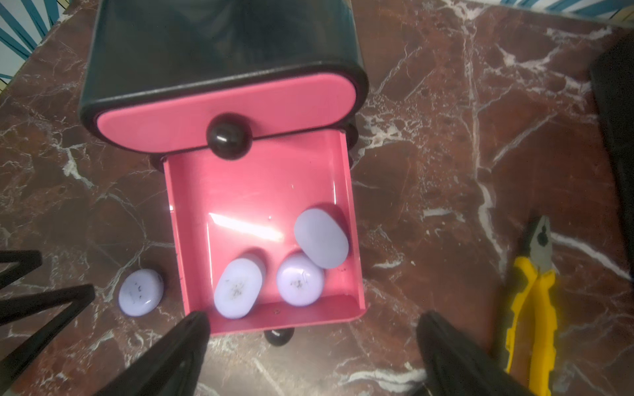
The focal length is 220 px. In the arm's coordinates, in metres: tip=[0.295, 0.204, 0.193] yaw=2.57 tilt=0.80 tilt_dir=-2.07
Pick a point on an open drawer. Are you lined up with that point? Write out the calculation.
Open drawer: at (254, 192)
Where the gripper would land if it went straight down: (321, 297)
Offset right in the image ≈ -0.070 m
Offset up in the image ≈ 0.096 m
Image right, in the arm's axes = (cos(yaw), sin(yaw)) = (cos(2.57), sin(2.57)) = (-0.841, 0.541)
Image up, in the arm's axes = (-sin(yaw), cos(yaw)) = (-0.541, -0.841)
Move = offset right × image right + offset up × image up = -0.070 × (-0.841, 0.541) + 0.096 × (-0.541, -0.841) = (0.007, -0.119) m
New position = tip + move = (0.295, 0.204) + (0.007, -0.119) = (0.302, 0.085) m
Length of the move = √(0.007² + (-0.119)²) = 0.119 m
Lined up (within 0.02 m)? 0.119 ≥ 0.02, so no
